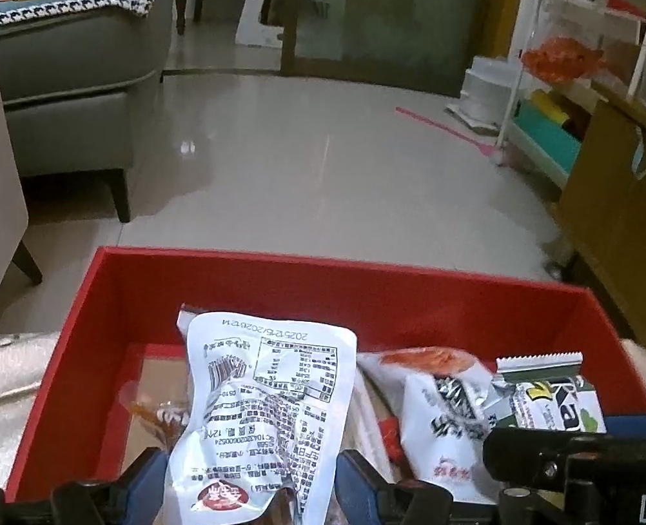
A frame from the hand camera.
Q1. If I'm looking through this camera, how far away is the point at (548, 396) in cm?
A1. roughly 15.4 centimeters

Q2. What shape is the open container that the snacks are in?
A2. Rectangular.

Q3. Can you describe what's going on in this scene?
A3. A red open box holding several packaged snacks sits in the foreground, with dark gripper parts reaching in at the bottom edge. Behind it is a shiny pale tiled floor with grey upholstered seating on the left. On the right there are white shelves holding assorted items and a brown cardboard-like panel.

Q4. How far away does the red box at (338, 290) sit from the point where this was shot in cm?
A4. roughly 23.9 centimeters

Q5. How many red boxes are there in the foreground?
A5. There is one red box.

